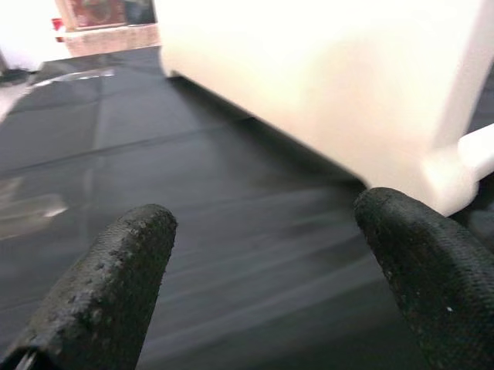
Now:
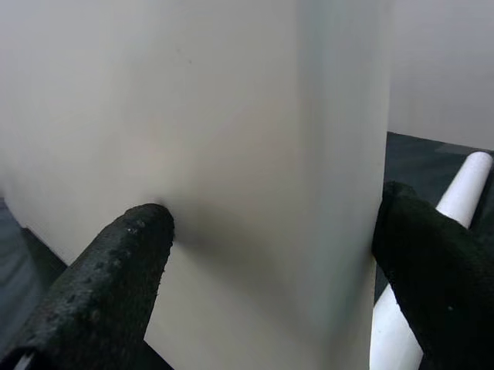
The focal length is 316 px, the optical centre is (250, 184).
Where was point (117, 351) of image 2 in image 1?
on the gripper
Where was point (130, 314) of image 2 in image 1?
on the gripper
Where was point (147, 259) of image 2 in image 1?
on the gripper
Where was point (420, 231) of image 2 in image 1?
on the gripper
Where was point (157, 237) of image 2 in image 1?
on the gripper
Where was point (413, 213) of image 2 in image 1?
on the gripper
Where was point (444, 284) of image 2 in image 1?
on the gripper
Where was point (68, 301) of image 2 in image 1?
on the gripper
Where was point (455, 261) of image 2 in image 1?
on the gripper
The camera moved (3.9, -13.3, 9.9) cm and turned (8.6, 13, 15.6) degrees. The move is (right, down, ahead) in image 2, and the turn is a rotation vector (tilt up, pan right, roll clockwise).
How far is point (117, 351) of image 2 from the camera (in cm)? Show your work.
In image 1: it moves with the camera, so can't triangulate
Depth ≈ 6.1 cm
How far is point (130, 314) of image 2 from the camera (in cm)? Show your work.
In image 1: it moves with the camera, so can't triangulate
Depth ≈ 6.5 cm
